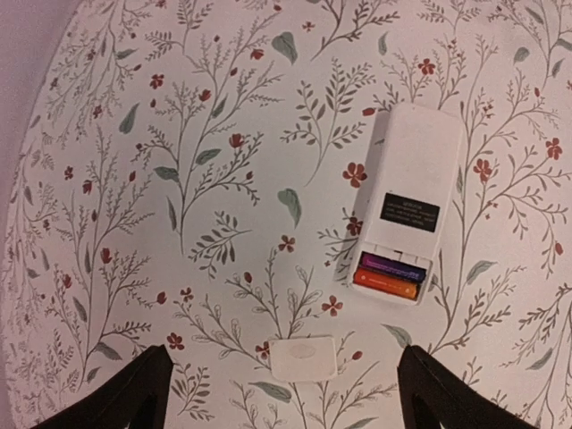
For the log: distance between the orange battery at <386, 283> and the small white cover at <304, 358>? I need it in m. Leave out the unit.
0.08
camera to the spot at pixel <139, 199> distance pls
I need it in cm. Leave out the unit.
25
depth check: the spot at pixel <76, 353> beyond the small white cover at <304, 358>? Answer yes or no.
yes
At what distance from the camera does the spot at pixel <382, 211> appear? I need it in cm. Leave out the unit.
18
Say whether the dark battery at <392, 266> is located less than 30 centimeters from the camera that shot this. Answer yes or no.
yes
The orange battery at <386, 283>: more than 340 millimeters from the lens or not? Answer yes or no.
no
